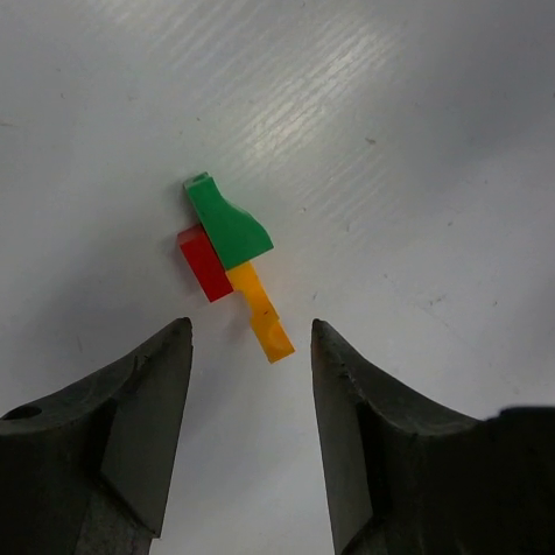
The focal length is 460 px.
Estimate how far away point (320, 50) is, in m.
0.159
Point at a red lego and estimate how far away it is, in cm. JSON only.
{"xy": [192, 240], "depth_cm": 15.6}
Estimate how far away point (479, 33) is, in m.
0.169
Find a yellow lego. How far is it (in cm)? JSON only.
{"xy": [268, 328], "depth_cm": 16.1}
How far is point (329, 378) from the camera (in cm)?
10.2
